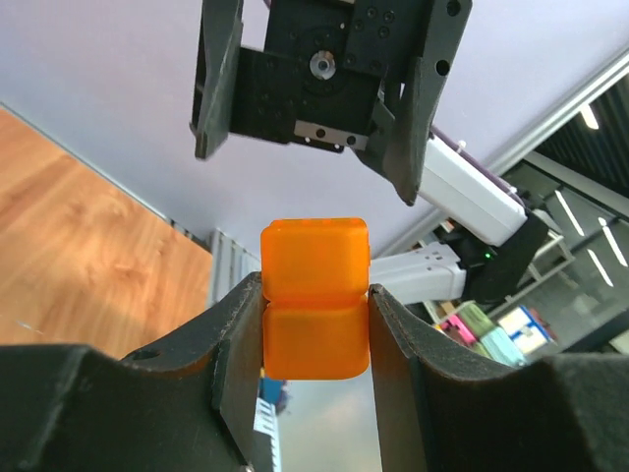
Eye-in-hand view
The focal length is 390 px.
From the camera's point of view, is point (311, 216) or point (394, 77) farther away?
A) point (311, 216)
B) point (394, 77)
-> A
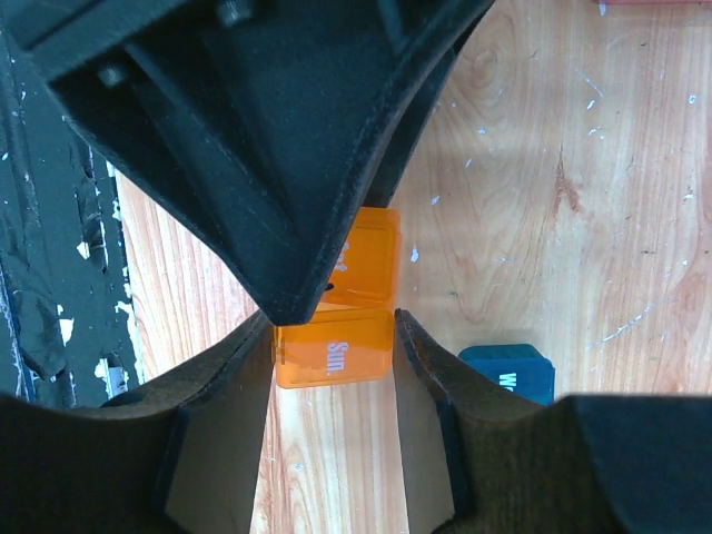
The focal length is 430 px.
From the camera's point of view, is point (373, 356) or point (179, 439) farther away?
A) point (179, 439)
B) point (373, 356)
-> B
